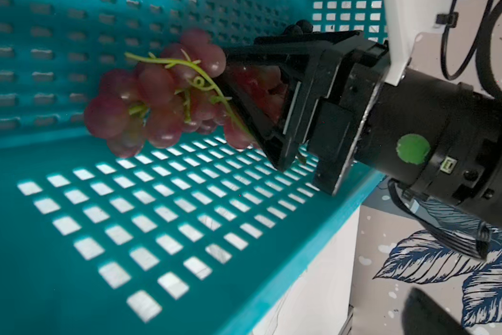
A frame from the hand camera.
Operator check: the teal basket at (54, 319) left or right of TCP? Left
